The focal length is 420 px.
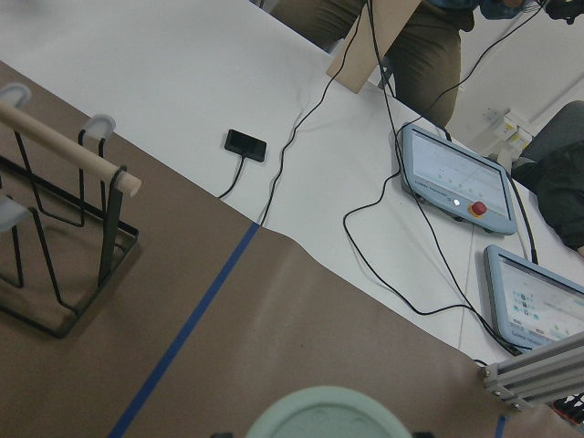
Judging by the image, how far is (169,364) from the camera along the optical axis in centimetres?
41.0

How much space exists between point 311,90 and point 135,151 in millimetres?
539

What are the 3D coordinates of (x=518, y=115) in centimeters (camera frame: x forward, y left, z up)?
(223.9, -120.0, 55.8)

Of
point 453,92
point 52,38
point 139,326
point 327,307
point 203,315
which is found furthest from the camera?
point 453,92

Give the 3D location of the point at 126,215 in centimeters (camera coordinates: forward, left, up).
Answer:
(47.8, 18.7, 0.6)

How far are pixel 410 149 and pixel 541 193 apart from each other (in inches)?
17.00

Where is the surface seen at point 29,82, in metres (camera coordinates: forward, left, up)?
(0.525, 0.327, 0.172)

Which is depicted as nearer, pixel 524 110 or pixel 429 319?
pixel 429 319

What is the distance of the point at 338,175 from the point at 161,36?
1.486 feet

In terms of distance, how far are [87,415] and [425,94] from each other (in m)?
1.113

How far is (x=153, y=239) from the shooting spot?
0.476 metres

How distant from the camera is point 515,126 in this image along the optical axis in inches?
87.69

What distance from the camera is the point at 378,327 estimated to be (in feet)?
1.767

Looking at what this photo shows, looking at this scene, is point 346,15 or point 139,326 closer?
point 139,326

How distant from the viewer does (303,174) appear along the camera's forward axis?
800mm

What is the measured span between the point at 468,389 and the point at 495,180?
631 millimetres

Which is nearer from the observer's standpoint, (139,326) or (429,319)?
(139,326)

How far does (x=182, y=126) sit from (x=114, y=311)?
41.0cm

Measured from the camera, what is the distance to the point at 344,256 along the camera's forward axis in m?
0.728

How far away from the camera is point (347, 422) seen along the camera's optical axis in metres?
0.145

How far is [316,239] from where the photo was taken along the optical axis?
0.724m

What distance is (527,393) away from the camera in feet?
1.730

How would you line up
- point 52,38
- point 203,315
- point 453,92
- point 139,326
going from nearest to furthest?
point 139,326 < point 203,315 < point 52,38 < point 453,92
